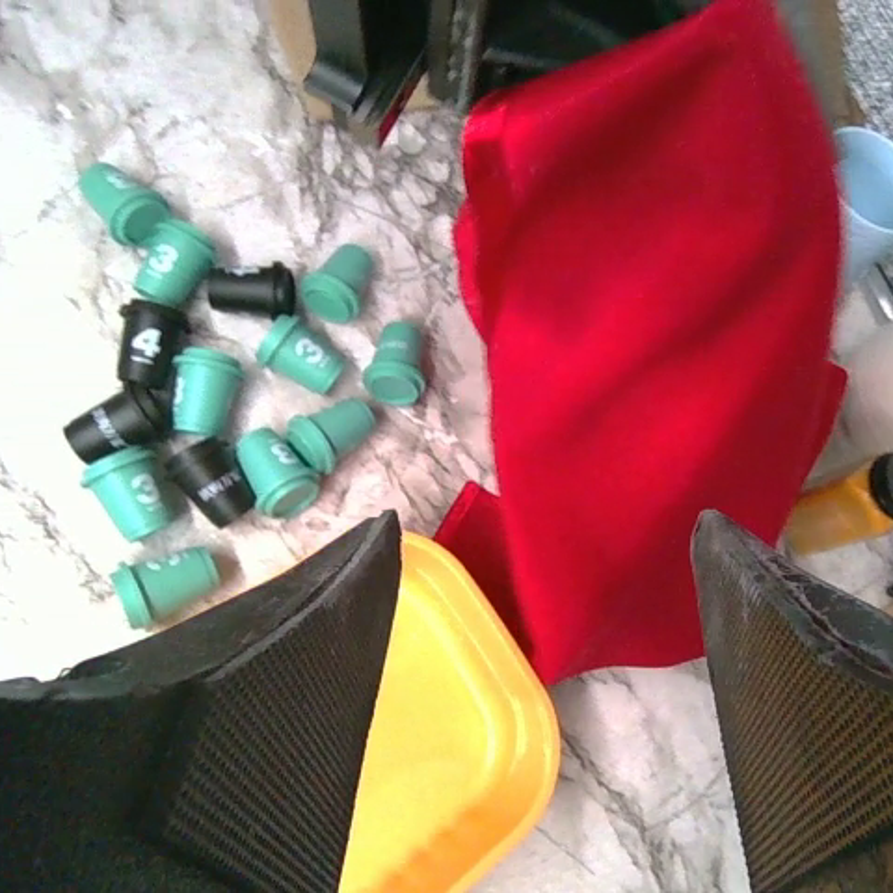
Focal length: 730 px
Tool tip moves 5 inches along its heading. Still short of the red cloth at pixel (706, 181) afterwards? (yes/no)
No
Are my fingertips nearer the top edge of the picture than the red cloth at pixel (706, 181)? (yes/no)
No
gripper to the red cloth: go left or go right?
Right
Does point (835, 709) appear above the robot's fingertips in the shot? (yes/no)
No
